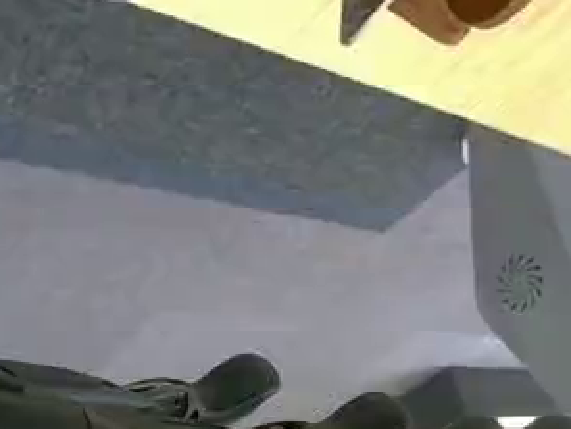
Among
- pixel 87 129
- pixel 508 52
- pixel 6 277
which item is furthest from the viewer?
pixel 6 277

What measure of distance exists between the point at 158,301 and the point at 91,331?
0.726ft

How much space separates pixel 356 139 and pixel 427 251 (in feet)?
2.209

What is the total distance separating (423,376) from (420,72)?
10.157ft

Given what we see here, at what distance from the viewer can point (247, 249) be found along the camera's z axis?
2116mm

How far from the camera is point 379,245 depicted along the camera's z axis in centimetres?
225.1

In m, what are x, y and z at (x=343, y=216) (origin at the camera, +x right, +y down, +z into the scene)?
(0.147, 0.003, 2.067)

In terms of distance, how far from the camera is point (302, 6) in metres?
0.333

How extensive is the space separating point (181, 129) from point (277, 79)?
21.9 cm

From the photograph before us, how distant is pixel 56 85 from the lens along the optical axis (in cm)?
145.6

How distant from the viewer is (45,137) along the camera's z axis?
1576mm

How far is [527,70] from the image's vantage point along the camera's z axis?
400 millimetres

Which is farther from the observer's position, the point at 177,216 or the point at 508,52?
the point at 177,216

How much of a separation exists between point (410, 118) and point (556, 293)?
25.19 inches

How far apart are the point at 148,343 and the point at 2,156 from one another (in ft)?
3.315

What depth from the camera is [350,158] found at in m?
1.849

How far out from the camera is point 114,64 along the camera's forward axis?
4.717 ft

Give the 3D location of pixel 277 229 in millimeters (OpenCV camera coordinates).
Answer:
(-14, 35, 2061)

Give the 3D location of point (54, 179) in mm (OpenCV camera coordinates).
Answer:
(-451, -71, 1693)

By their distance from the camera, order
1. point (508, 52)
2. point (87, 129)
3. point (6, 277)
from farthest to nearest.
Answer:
point (6, 277) → point (87, 129) → point (508, 52)

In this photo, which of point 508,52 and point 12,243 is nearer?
point 508,52

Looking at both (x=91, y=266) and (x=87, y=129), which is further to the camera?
(x=91, y=266)

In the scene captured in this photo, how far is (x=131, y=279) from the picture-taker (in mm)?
2121
